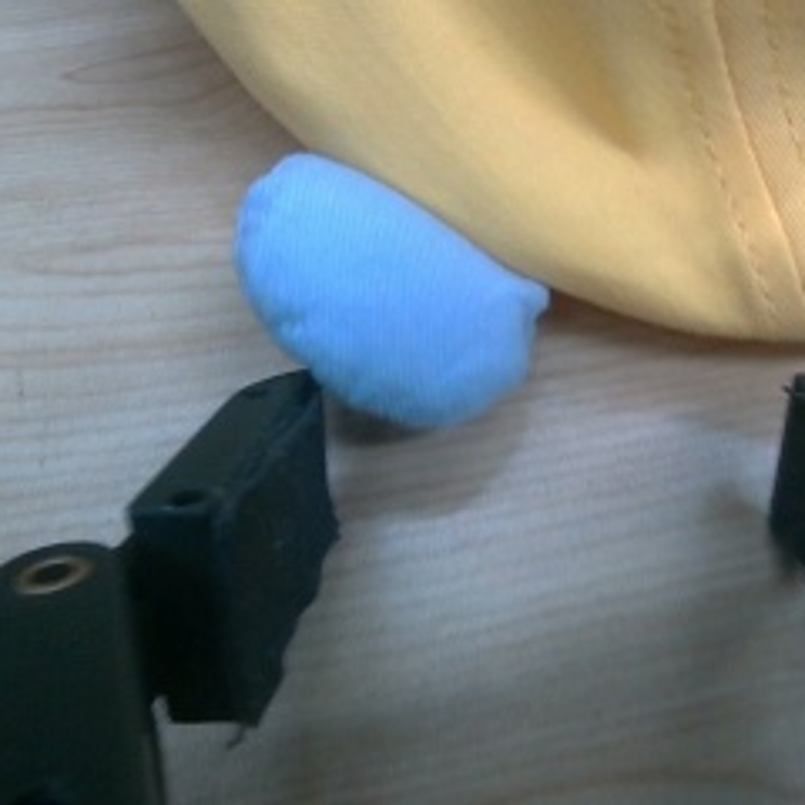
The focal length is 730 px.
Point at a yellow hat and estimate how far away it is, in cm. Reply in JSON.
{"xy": [766, 169], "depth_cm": 9.9}
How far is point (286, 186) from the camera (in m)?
0.094
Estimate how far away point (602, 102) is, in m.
0.099
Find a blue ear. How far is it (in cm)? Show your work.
Pixel: (384, 300)
Edges: (243, 213), (510, 387)
Size in the image = √((510 − 243)² + (387 − 213)²) = 319 px
Real size ≈ 4.1 cm
Depth = focal length × real size / size in the image = 730 × 4.1 / 319 = 9.4 cm
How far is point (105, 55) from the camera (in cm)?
14.9
